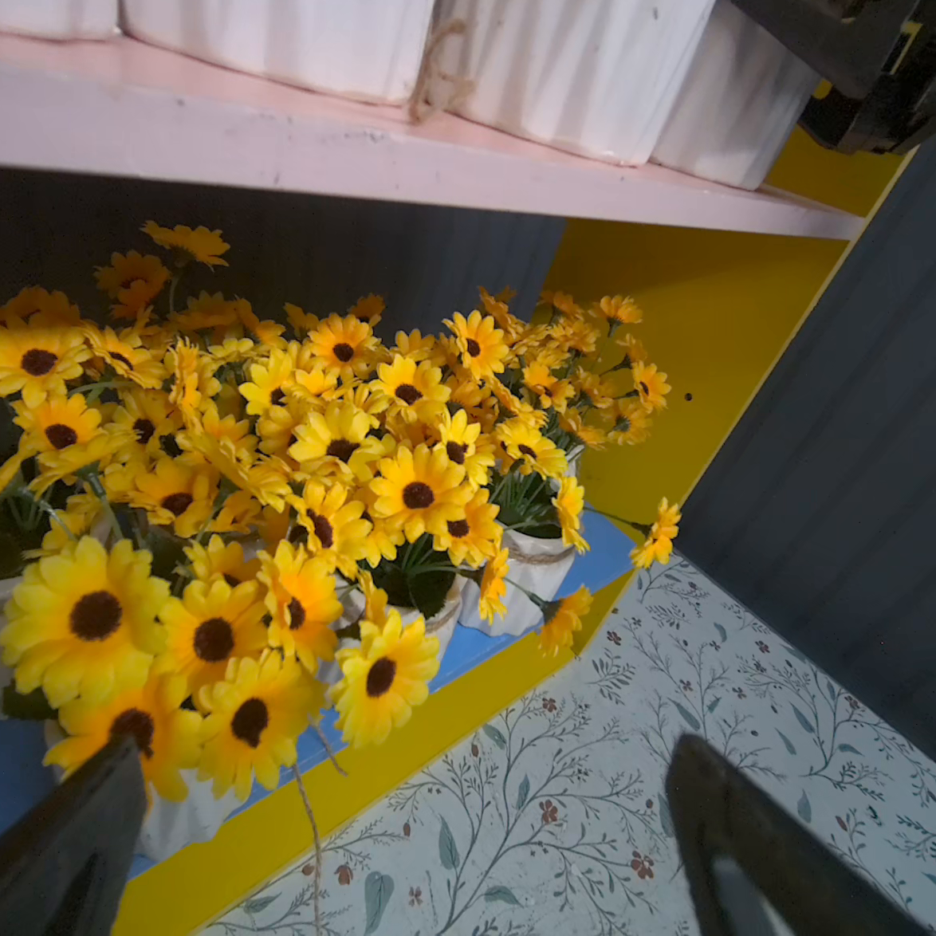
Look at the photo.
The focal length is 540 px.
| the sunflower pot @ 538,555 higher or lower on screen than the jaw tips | Higher. |
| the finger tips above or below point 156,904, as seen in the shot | Above. |
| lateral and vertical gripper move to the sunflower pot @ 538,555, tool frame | Right: 3.2 inches and down: 4.1 inches. |
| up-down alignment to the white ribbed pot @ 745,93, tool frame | Up: 4.4 inches. |
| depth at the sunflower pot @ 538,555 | 12.6 inches. |
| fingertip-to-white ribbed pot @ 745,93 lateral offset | Right: 5.3 inches. |
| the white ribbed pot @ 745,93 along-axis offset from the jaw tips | 7.2 inches. |
